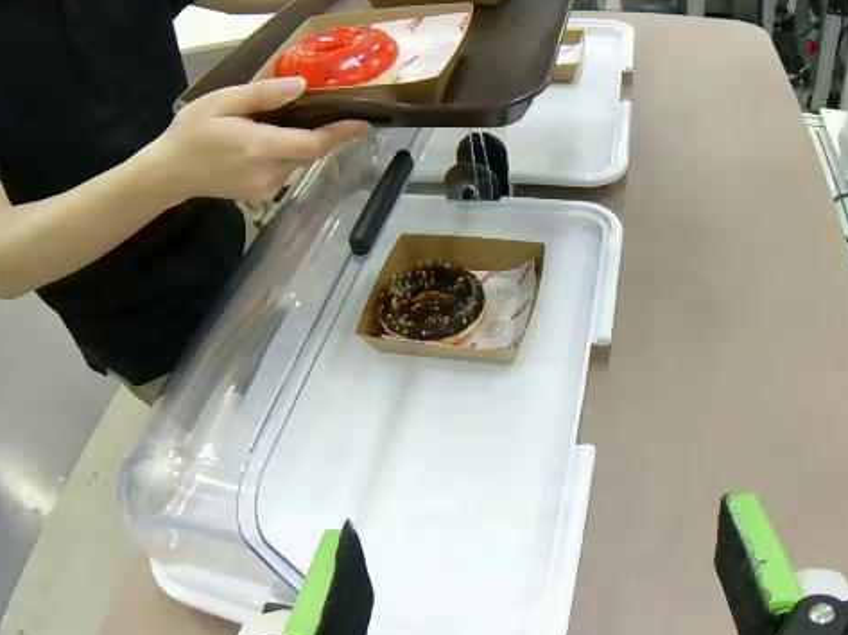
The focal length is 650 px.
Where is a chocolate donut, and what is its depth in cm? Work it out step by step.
Position in the image: (432, 302)
Endpoints: (381, 296), (483, 306)
Size in the image = sqrt((483 - 381)^2 + (306 - 296)^2) = 102 px
Actual size: about 9.1 cm
Depth = focal length * actual size / size in the image = 650 * 9.1 / 102 = 58.0 cm
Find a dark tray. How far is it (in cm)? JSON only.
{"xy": [511, 42], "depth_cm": 50.5}
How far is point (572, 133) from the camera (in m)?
0.757
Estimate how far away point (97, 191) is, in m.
0.422
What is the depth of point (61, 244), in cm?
43.1
